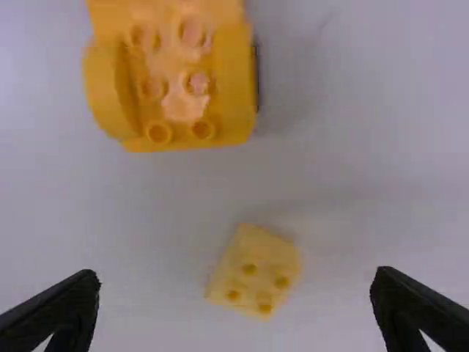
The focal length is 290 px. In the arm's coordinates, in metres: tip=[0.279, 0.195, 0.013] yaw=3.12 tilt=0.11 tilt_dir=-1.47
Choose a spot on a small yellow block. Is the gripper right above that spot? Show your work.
Small yellow block: at (254, 273)
Spot straight below the gripper: (238, 218)
Offset right in the picture ≈ 0.007 m
Offset up in the picture ≈ -0.020 m
Picture right, in the arm's axes = (cos(yaw), sin(yaw)) = (cos(3.12), sin(3.12)) = (-1.000, 0.022)
Picture up, in the arm's axes = (-sin(yaw), cos(yaw)) = (-0.022, -1.000)
Move = offset right · picture right + offset up · picture up = 0.007 · (-1.000, 0.022) + (-0.020) · (-0.022, -1.000) = (-0.007, 0.020) m
Target = tip + move = (0.279, 0.195) + (-0.007, 0.020) = (0.272, 0.215) m
Length of the move = √((-0.007)² + 0.020²) = 0.021 m
Lined up (within 0.02 m)? 0.021 ≥ 0.02, so no
